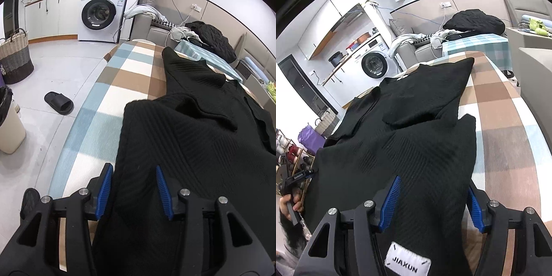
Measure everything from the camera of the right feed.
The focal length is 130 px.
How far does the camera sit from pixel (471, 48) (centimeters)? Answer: 83.9 centimeters
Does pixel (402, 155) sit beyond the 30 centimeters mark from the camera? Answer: no
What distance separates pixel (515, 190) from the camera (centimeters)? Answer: 10.5 centimeters
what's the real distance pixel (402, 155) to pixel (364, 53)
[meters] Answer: 2.532 meters
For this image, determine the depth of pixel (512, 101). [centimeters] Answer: 18.3 centimeters
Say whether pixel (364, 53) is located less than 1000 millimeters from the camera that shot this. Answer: no
